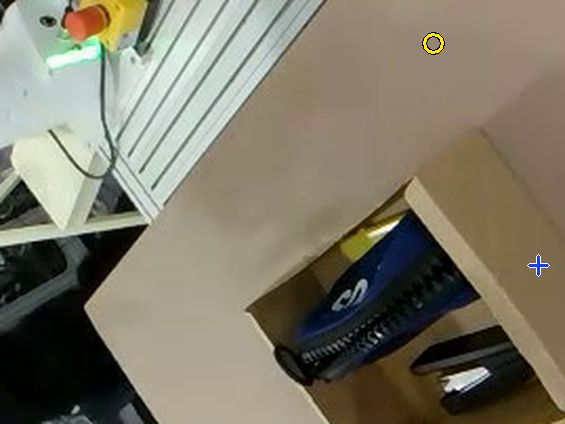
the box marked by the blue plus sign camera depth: 47 centimetres
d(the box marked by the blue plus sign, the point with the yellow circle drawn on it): 16 centimetres
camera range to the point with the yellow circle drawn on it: 50 centimetres
